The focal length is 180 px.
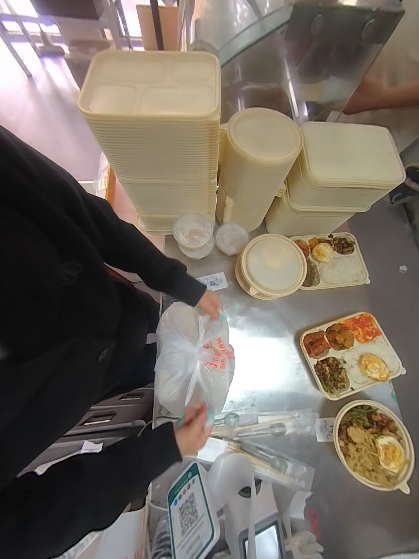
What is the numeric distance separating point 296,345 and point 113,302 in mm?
531

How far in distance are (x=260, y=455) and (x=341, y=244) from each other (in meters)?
0.679

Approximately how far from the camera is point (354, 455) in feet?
1.393

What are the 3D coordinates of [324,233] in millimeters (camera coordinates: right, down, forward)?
(397, -158, 615)

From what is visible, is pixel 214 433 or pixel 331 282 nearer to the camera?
pixel 214 433

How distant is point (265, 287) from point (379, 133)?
1.548 ft

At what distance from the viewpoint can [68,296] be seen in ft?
0.721

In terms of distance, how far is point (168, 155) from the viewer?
1.208 ft

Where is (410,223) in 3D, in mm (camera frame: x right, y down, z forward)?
(1737, -484, 1539)

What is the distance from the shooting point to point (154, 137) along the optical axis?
333mm

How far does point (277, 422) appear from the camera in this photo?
49.2cm

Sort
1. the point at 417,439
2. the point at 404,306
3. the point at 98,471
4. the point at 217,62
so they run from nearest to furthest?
the point at 98,471, the point at 217,62, the point at 417,439, the point at 404,306

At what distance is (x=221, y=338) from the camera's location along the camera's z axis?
503 millimetres

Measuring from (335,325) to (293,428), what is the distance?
0.313 meters

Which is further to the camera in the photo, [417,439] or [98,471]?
[417,439]

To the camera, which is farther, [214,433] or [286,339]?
[286,339]

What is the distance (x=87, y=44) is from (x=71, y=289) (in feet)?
8.265

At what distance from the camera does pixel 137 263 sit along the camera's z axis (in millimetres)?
387

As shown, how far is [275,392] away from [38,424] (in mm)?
535

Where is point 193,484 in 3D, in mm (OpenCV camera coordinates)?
(-36, 470, 410)

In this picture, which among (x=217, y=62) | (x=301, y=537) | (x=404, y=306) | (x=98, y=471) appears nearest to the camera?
(x=98, y=471)

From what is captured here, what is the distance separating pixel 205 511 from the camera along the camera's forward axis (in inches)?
14.26

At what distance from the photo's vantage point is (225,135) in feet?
1.393
